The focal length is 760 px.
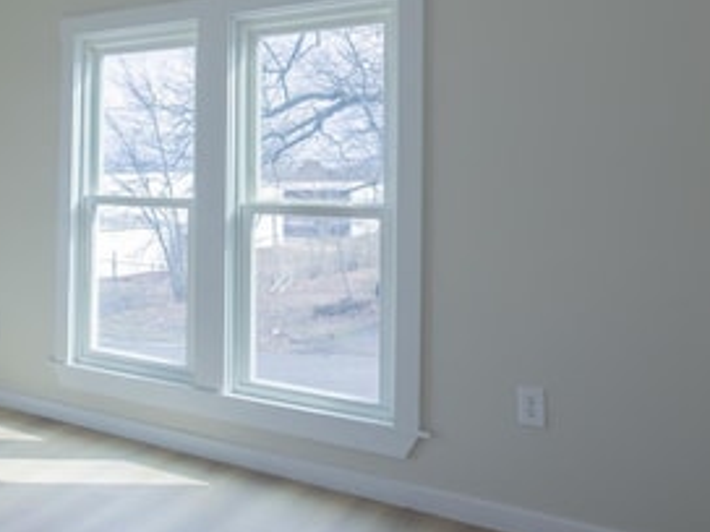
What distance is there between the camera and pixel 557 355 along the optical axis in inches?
109

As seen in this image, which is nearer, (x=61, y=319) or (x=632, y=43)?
(x=632, y=43)

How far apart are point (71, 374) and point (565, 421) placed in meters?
2.21

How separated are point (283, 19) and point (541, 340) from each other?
1.58m

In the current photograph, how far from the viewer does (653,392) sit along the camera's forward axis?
8.75ft

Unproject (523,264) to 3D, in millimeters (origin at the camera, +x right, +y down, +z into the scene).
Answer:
(548, -21, 2776)

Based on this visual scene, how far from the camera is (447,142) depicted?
2.82 metres

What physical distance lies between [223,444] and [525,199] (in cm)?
162

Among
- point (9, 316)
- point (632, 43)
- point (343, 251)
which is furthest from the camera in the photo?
point (9, 316)

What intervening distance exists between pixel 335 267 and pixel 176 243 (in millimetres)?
805

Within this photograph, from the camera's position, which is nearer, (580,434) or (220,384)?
(580,434)

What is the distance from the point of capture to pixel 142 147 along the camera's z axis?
3482 millimetres

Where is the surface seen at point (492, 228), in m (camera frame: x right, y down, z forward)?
(0.45, -0.15, 2.80)

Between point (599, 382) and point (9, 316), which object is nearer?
point (599, 382)

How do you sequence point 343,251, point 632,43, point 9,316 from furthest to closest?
point 9,316 → point 343,251 → point 632,43

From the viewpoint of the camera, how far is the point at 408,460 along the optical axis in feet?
9.87

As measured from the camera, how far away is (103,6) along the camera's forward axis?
3.36 metres

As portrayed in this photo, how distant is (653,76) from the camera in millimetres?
2558

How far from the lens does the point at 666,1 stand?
252 centimetres

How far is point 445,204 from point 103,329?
183 cm

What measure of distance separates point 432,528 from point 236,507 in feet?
2.28

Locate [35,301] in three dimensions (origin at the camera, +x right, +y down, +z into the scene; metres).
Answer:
(-1.64, 0.19, 3.71)

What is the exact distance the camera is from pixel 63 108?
3512 millimetres
